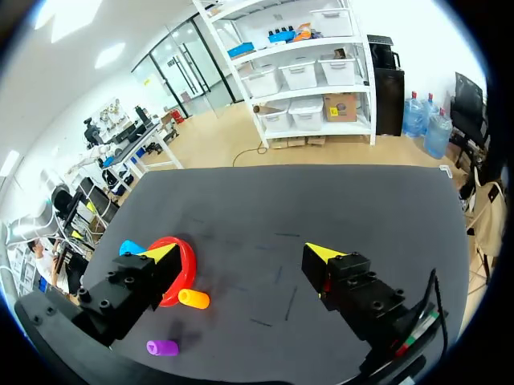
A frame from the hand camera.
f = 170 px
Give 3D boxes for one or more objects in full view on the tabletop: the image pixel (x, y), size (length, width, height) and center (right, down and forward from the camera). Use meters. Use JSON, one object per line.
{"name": "orange plastic cylinder", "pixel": [188, 297], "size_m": [0.031, 0.029, 0.052], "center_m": [-0.100, 0.183, 0.233]}

